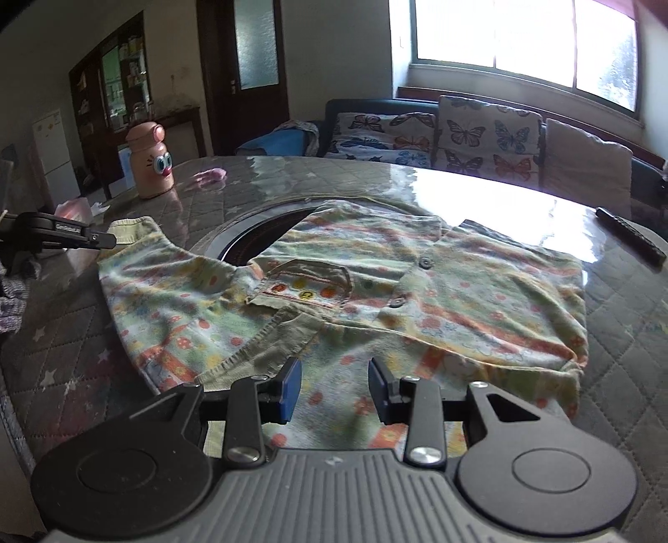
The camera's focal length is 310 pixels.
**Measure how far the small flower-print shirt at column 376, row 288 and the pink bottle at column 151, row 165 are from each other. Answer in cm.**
51.6 cm

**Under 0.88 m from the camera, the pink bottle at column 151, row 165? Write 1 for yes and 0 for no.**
1

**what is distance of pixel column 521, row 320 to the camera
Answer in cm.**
22.2 cm

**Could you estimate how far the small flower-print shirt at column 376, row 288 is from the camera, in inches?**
10.6 in

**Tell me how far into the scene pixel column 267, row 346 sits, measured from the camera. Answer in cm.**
21.0 cm

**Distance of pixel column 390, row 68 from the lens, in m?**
1.615 m

